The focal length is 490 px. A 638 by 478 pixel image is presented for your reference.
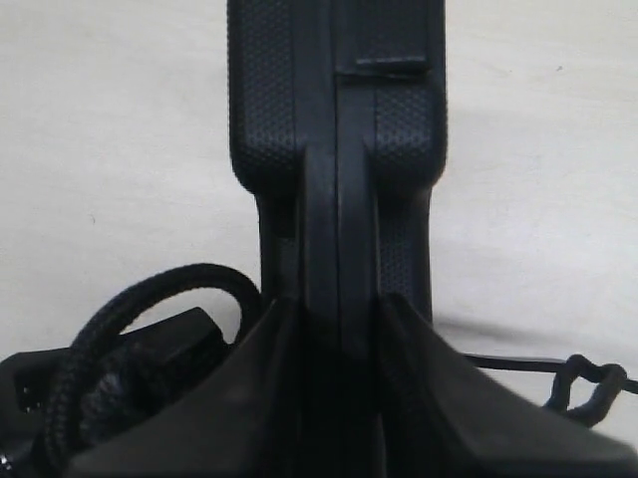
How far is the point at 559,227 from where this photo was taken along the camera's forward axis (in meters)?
0.317

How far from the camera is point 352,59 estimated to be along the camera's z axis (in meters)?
0.113

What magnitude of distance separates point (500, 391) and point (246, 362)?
0.041 m

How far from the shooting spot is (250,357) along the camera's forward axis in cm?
8.7

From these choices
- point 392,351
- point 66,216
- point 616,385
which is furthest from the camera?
point 66,216

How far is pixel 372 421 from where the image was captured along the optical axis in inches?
4.28

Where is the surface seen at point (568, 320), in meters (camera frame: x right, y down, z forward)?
(0.159, 0.064, 0.314)

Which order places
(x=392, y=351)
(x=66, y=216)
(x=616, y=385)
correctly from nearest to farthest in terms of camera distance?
(x=392, y=351)
(x=616, y=385)
(x=66, y=216)

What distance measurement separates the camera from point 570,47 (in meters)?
0.321

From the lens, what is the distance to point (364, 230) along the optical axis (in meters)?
0.111

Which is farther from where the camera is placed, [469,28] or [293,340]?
[469,28]

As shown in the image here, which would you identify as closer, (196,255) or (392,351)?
(392,351)

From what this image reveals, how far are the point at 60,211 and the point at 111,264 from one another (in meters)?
0.053

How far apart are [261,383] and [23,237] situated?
13.18 inches

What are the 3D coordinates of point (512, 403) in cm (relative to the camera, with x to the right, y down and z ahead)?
(2.7, 2.6, 6.9)

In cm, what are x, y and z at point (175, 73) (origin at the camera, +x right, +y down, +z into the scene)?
(-9.9, -10.2, 34.4)

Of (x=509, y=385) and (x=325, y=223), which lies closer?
(x=325, y=223)

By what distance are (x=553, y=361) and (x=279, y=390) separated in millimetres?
282

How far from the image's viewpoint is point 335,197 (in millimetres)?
111

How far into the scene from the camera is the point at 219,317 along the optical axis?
0.330 meters

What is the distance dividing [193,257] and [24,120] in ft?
0.518

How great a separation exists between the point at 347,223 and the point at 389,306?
0.020 m

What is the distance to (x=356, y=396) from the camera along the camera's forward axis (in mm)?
109
